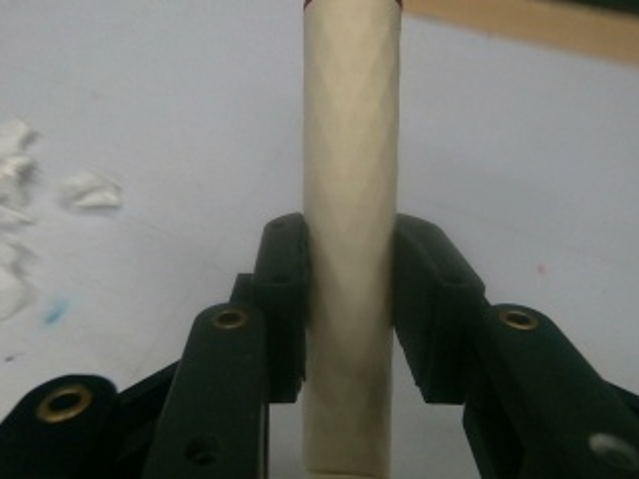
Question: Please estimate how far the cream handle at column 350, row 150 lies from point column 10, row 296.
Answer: 16.9 cm

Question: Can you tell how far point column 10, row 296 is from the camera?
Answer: 18.0 cm

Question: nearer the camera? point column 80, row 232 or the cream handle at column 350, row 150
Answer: the cream handle at column 350, row 150

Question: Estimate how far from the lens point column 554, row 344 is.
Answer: 6.7 cm

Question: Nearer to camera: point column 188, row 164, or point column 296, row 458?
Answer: point column 296, row 458

